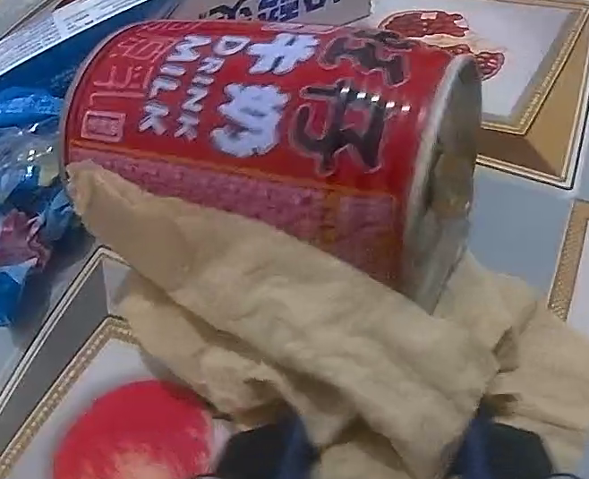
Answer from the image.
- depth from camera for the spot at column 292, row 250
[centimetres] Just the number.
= 10.3
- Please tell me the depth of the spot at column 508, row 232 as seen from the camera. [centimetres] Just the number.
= 15.3
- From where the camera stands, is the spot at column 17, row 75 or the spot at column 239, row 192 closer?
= spot at column 239, row 192
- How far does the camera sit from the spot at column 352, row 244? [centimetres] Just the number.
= 10.0
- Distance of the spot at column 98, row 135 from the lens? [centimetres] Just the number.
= 11.9
